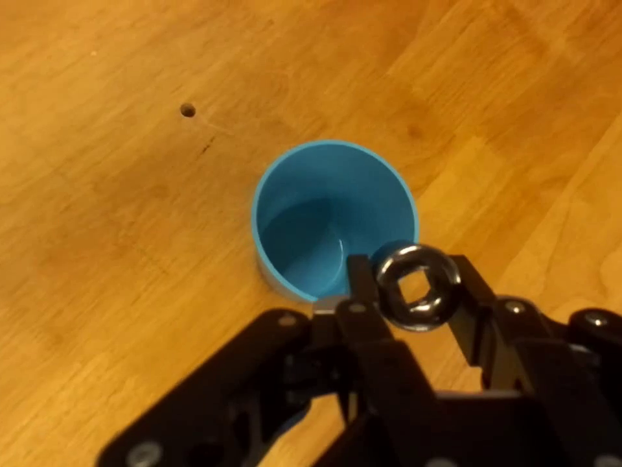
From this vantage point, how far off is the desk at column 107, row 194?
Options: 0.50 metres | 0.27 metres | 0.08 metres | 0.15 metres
0.27 metres

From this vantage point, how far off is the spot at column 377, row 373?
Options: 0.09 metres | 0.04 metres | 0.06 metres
0.09 metres

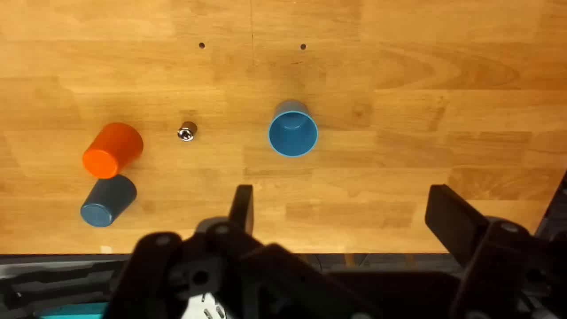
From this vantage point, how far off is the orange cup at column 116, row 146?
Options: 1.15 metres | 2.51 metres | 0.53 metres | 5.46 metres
0.53 metres

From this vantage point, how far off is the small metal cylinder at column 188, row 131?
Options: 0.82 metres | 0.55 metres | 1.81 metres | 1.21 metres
0.55 metres

